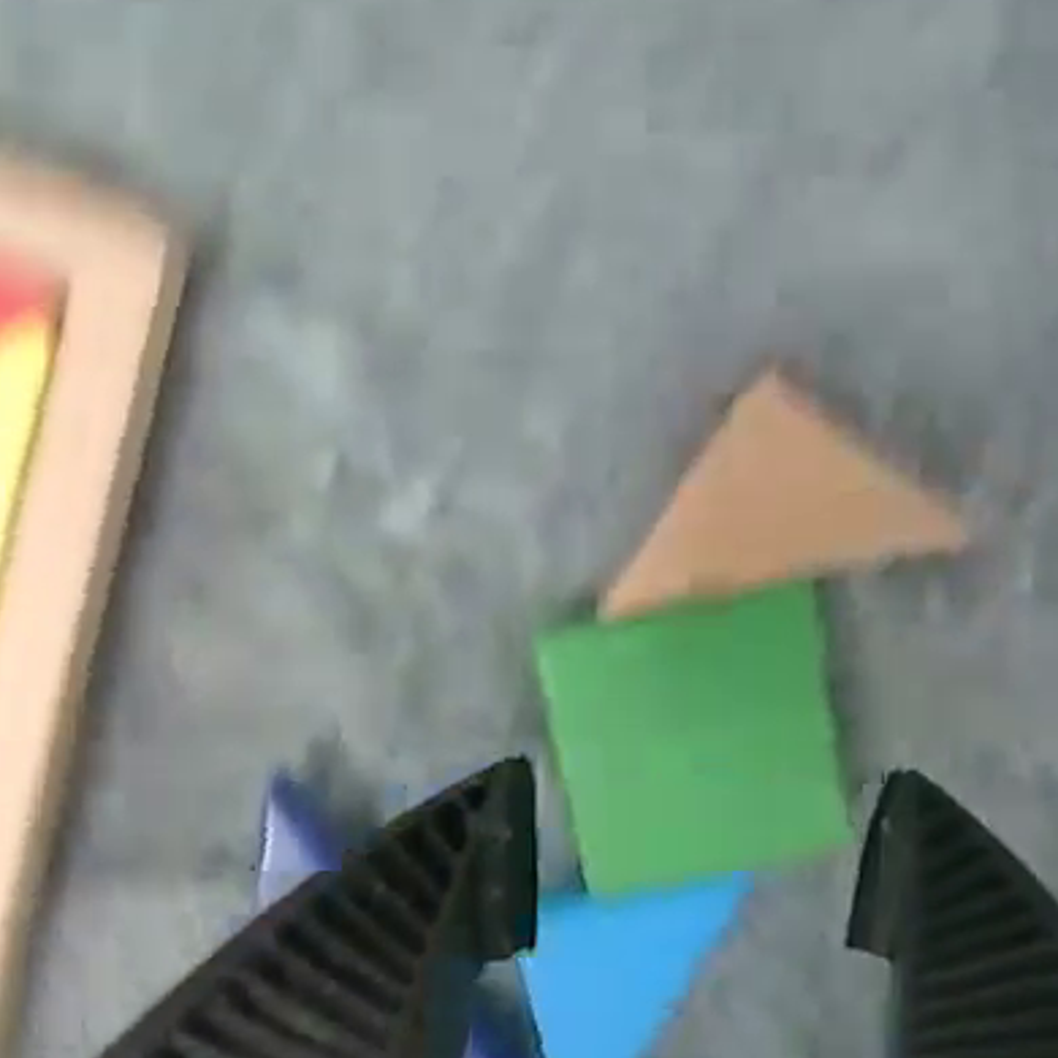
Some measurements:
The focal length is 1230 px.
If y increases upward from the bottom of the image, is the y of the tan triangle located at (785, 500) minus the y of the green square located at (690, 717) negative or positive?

positive

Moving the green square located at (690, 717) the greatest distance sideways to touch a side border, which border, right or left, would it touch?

left

